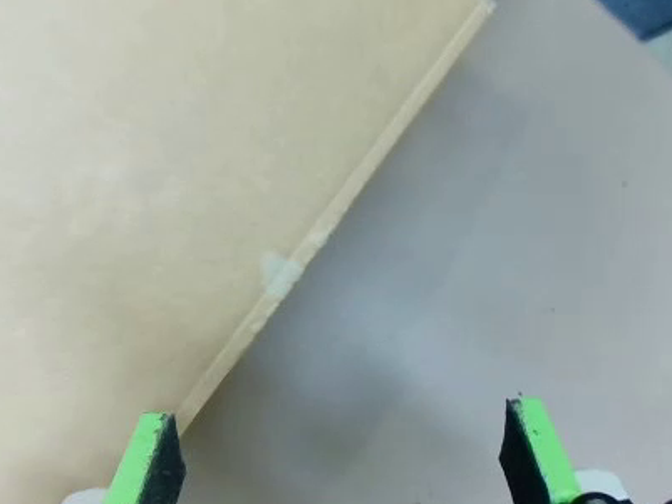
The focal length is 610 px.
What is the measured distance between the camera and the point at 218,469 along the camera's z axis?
26.8 cm

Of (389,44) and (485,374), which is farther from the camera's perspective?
(485,374)

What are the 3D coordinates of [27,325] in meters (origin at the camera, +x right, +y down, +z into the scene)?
(-0.083, 0.020, 0.149)

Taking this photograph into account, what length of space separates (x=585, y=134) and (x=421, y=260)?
0.13m

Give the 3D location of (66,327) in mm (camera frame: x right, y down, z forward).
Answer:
(-73, 21, 153)

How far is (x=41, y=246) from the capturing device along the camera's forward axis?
150 mm

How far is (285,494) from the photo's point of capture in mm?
271

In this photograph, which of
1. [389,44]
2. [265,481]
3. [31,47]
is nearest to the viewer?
[31,47]

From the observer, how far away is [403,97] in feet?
0.62

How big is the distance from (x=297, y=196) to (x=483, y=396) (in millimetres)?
167

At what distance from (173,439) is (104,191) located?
0.07 metres

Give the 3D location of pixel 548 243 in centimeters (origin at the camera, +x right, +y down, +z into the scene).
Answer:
(11.3, -0.4, 30.9)

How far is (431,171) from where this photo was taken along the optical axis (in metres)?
0.30

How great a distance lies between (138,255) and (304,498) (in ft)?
0.54

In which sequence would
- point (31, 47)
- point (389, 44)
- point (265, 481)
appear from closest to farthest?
point (31, 47)
point (389, 44)
point (265, 481)

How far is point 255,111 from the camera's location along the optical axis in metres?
0.17

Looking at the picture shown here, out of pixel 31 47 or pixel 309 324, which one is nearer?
pixel 31 47

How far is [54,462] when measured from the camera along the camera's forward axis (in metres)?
0.15

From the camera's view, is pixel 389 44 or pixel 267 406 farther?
pixel 267 406

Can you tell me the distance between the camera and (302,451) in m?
0.28

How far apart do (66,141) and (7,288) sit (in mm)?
43

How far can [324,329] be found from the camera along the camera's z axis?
28.5cm
